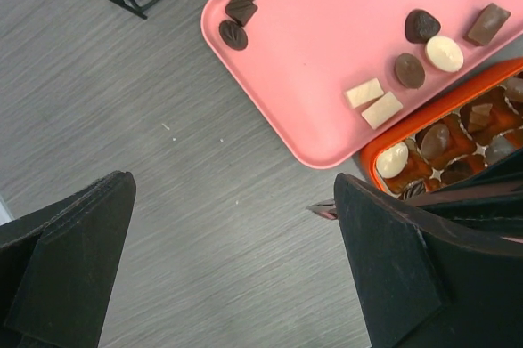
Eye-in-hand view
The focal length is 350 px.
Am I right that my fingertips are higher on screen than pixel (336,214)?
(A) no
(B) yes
(B)
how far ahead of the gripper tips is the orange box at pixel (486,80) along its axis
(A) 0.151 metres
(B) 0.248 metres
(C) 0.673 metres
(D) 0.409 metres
(A)
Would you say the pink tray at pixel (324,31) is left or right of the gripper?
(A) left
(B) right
(B)
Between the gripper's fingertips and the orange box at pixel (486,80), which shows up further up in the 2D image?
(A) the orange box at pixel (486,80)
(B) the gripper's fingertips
(A)
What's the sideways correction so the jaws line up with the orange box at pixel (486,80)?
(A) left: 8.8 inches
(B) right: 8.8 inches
(B)
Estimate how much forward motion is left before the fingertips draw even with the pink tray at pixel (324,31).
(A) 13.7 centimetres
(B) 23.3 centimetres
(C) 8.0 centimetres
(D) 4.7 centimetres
(B)
